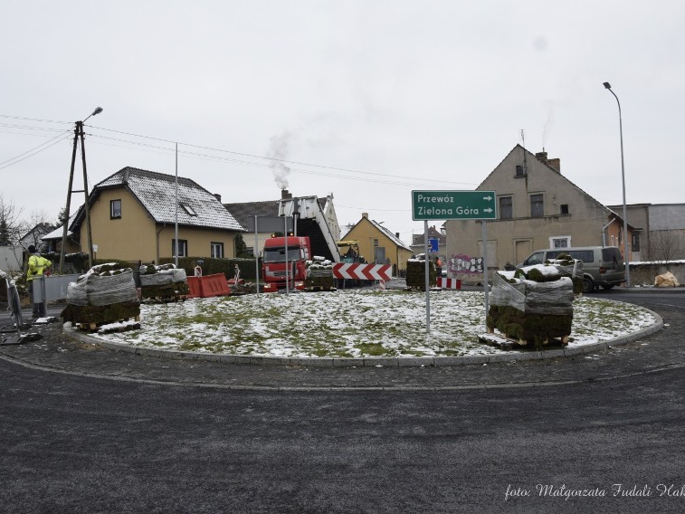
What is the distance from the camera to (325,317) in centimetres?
1224

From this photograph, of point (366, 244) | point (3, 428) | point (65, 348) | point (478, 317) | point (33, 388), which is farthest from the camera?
point (366, 244)

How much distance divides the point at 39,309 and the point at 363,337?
374 inches

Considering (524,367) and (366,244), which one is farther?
(366,244)

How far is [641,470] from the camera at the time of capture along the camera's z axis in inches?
139

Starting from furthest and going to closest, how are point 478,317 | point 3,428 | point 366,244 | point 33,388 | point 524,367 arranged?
point 366,244
point 478,317
point 524,367
point 33,388
point 3,428

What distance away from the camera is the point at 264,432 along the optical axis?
4.45m

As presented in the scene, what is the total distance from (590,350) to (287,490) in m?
6.92

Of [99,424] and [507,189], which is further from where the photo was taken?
[507,189]

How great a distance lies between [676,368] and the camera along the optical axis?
278 inches

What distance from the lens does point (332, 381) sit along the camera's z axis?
21.6ft

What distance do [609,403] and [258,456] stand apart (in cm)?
364

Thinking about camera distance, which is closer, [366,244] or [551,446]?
[551,446]

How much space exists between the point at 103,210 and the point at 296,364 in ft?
111

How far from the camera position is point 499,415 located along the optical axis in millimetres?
4916

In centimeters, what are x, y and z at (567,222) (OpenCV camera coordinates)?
(1544, -238, 3595)

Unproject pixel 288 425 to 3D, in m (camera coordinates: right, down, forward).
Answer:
(-0.49, 1.51, 4.64)

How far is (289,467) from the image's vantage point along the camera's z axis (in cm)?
362

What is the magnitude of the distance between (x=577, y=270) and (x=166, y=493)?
780 inches

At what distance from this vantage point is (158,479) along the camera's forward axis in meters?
3.45

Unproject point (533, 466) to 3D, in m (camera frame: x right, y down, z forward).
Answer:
(1.32, 1.45, 3.63)

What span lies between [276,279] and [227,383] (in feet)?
55.2

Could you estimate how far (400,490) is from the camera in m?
3.25
